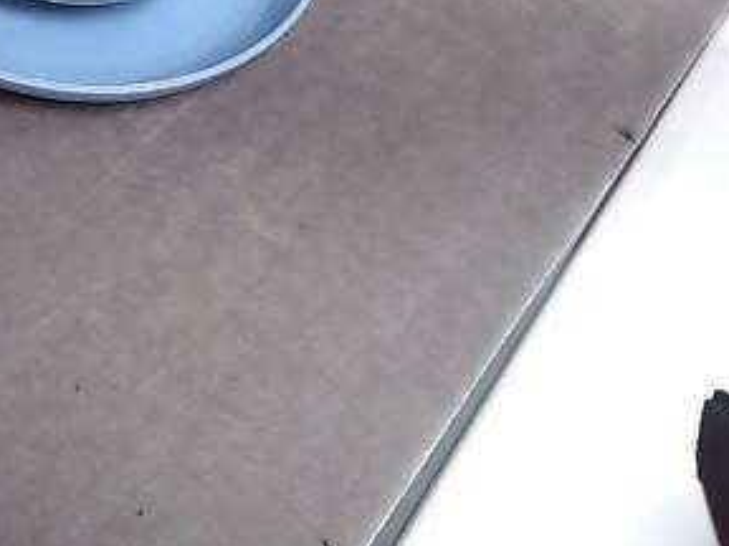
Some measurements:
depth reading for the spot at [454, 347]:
0.41 m.
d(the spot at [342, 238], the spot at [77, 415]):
0.12 m.
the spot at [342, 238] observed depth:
0.42 m.
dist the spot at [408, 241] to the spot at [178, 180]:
0.09 m.
